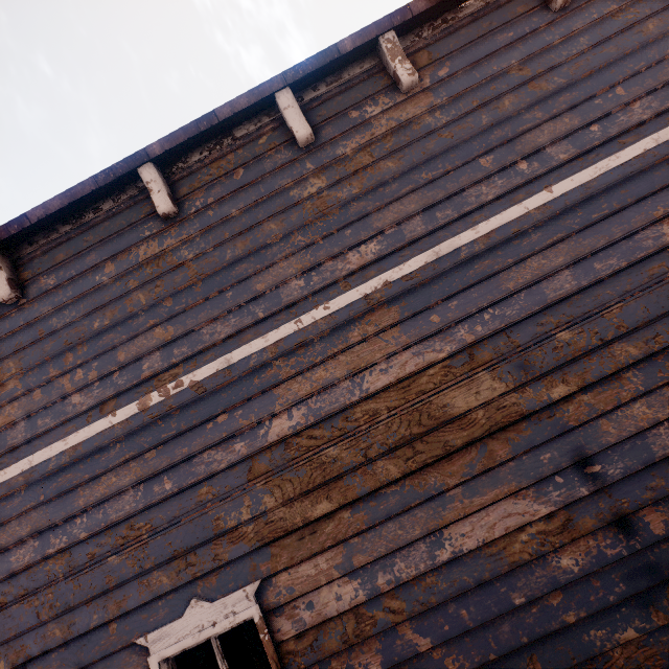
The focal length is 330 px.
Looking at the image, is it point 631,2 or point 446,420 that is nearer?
point 446,420

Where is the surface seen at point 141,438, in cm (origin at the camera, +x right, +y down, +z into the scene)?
(-166, 90, 288)

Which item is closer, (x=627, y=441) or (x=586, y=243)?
(x=627, y=441)

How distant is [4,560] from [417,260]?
14.2 feet

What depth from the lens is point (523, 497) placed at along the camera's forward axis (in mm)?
2428

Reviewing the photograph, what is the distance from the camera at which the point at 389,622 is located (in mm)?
2383

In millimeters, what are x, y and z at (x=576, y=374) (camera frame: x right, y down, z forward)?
(1824, 303, 2521)

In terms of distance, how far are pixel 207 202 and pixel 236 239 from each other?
507mm

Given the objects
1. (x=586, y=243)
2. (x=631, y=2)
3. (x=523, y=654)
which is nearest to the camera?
(x=523, y=654)

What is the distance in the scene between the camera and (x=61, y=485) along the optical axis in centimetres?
289

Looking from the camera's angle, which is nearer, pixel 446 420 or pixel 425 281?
pixel 446 420

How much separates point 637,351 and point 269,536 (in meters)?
3.12

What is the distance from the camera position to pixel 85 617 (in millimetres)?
2672

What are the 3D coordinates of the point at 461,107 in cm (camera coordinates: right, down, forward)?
(116, -207, 305)

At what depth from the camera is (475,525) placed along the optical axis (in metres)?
2.43

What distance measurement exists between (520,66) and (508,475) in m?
3.56

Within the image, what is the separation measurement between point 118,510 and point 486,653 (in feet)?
9.73

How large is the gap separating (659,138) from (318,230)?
9.54 ft

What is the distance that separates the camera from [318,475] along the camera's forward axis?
8.61 ft

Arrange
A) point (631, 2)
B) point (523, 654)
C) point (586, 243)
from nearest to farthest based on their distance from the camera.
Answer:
point (523, 654), point (586, 243), point (631, 2)

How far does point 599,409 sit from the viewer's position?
8.05ft

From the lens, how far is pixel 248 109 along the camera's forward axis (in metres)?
3.14

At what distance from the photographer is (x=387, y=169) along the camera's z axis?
3033mm
